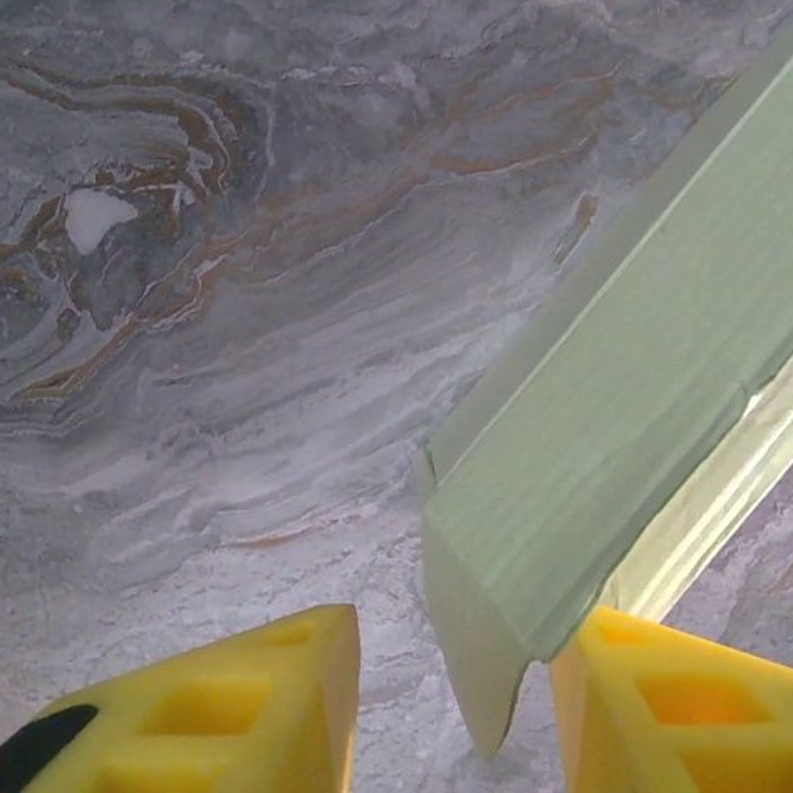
**Determine the left-right offset of the paper box at pixel <686, 374> from the fingertips. Reply in plain English.**
Around 3.0 centimetres right.

**From the hand camera, give the paper box at pixel <686, 374>'s vertical offset from the gripper centerline. Reply in plain English.**
3.7 centimetres up.

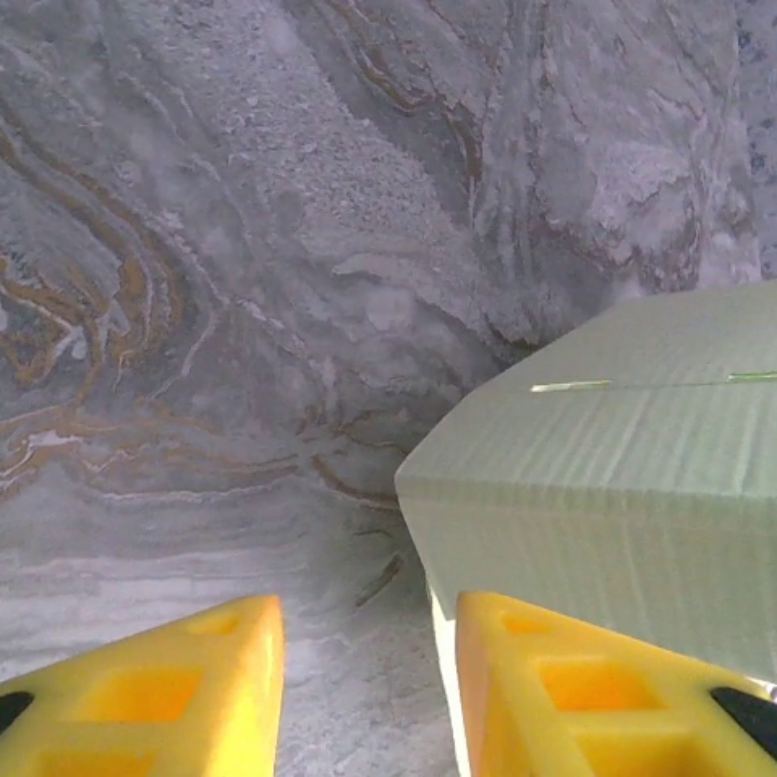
**Determine the left-right offset of the box at pixel <641, 470> from the fingertips. Reply in plain English.**
Around 6.2 centimetres right.

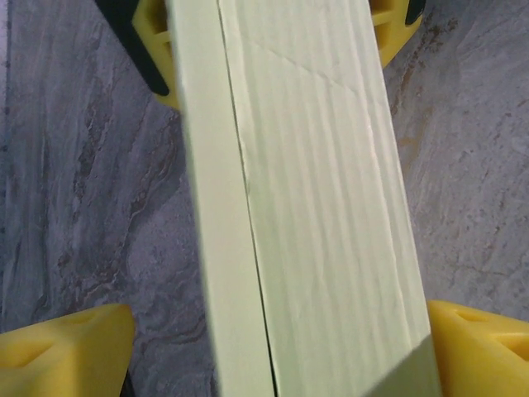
**Determine the left-right offset of the box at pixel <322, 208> from the fingertips. Reply in plain English.**
Around 1.1 centimetres right.

